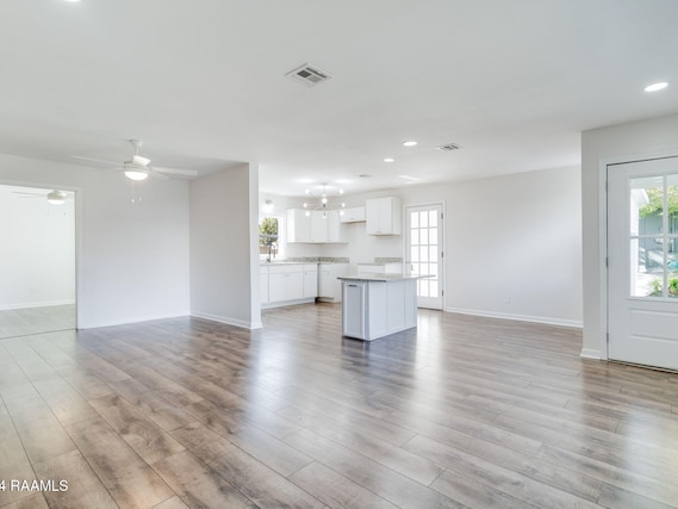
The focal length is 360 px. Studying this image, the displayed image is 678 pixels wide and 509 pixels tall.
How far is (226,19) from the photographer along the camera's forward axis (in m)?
2.04

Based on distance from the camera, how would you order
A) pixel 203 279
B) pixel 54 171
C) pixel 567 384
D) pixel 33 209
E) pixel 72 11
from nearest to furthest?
pixel 72 11, pixel 567 384, pixel 54 171, pixel 203 279, pixel 33 209

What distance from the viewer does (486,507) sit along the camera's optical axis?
1.63 meters

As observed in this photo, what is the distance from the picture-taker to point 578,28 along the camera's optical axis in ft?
6.87

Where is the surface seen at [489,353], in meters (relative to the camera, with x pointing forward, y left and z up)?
(4.07, -1.72, -1.13)

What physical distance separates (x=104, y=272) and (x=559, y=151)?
6939 mm

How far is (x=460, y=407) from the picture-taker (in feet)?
8.78

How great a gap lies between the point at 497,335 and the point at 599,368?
146 centimetres

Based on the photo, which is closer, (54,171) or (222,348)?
(222,348)

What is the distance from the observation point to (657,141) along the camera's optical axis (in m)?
3.50

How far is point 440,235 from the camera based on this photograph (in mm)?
7074

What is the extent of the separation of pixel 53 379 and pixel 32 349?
146cm

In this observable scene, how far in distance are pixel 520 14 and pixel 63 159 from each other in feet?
18.9

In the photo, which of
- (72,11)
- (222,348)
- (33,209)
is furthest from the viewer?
(33,209)

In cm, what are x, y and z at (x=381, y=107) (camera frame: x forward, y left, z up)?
(328, -40, 135)

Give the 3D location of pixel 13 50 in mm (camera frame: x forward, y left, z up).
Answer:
(2348, 2114, 1325)

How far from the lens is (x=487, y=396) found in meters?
2.87

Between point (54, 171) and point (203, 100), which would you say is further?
point (54, 171)

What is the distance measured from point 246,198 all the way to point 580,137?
14.5 ft

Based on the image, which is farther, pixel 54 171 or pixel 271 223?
pixel 271 223

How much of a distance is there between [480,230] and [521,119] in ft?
10.5

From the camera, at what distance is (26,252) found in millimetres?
7746

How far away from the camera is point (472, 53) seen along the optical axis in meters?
2.35
